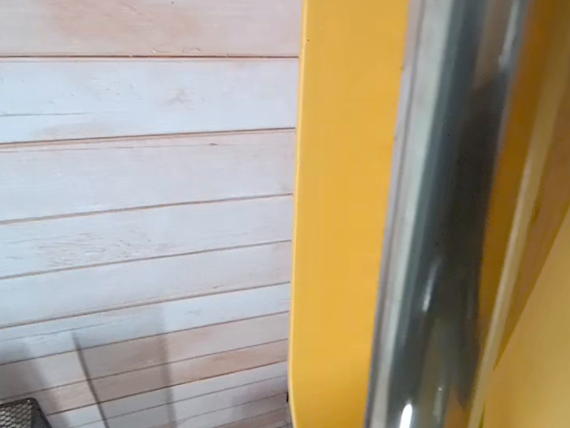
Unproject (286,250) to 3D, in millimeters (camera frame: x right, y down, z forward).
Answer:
(6, 33, 559)

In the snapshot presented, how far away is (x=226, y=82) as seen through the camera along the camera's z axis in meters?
0.385

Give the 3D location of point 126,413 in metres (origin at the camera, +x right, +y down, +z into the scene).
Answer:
(-0.187, 0.234, 0.775)

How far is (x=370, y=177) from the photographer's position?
24.2 centimetres

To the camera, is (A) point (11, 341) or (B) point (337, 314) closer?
(B) point (337, 314)

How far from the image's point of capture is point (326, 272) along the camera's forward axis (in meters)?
0.274

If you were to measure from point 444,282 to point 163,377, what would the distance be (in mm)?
695

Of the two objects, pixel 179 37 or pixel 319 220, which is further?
pixel 179 37

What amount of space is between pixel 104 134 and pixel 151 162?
39mm

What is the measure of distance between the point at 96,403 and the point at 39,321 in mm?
199

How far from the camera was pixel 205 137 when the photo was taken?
0.422 meters

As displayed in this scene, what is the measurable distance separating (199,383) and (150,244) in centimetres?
30.7

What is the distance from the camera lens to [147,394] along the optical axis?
2.446 ft

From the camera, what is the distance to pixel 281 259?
1.875 ft

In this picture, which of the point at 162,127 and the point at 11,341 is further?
the point at 11,341

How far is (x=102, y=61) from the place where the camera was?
36.2cm

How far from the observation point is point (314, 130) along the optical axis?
0.225m

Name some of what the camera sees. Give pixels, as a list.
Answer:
- chrome shaft [434, 131]
